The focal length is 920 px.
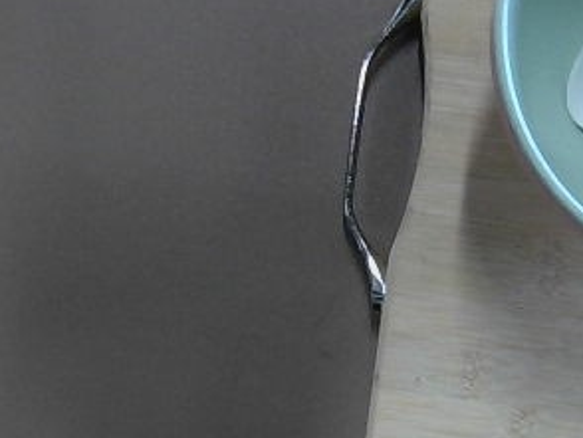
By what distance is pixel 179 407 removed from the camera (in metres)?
0.330

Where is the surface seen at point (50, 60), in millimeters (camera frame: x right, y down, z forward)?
(-85, -56, 342)

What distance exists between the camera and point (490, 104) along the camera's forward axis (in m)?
0.307

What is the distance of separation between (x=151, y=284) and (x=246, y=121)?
0.067 meters

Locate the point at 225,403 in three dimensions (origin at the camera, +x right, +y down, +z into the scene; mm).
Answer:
(-24, 66, 327)

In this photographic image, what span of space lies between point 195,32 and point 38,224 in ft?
0.291

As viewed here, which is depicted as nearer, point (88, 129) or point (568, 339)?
point (568, 339)

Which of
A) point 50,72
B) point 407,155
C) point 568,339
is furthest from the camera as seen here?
point 50,72

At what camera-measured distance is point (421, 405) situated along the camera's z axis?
1.006 ft

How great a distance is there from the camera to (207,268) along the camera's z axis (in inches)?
13.00

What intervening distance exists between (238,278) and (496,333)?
0.093 m

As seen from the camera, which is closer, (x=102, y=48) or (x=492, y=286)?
(x=492, y=286)

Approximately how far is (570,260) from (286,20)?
12.9cm

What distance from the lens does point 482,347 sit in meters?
0.304

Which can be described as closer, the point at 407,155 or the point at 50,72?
the point at 407,155

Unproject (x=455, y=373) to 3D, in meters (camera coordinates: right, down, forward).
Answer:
(0.056, 0.052, 0.305)

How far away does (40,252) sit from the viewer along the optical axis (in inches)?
13.36

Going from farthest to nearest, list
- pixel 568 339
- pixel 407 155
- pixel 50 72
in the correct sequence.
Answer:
pixel 50 72, pixel 407 155, pixel 568 339

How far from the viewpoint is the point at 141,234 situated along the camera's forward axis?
1.096ft

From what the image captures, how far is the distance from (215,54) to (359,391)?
0.424 ft

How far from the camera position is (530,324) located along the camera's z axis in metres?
0.303

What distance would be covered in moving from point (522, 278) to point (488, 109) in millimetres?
58

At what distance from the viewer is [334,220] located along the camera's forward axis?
32.4 centimetres
